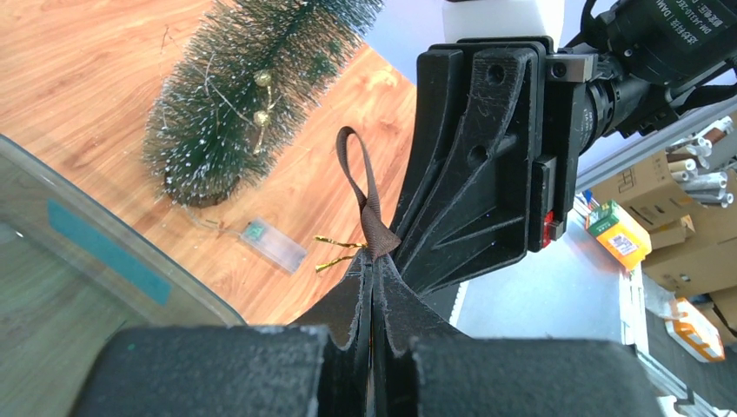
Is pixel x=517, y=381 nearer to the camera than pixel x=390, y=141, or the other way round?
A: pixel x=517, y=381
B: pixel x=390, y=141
A
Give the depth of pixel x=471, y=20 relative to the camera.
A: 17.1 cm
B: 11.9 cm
A
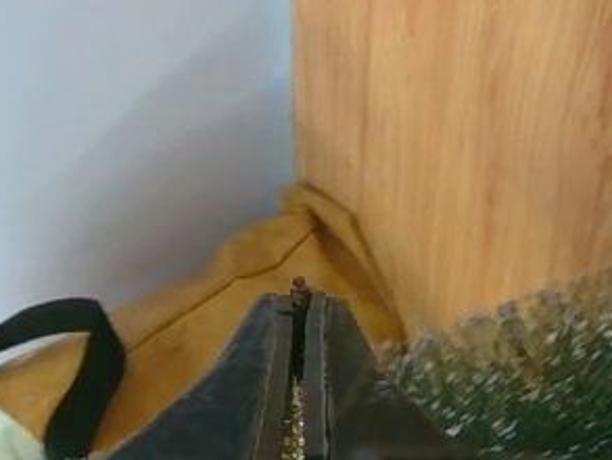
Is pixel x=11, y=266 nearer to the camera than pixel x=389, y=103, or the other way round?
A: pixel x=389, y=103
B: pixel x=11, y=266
A
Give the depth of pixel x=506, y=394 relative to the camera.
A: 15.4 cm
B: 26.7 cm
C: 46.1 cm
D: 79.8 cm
B
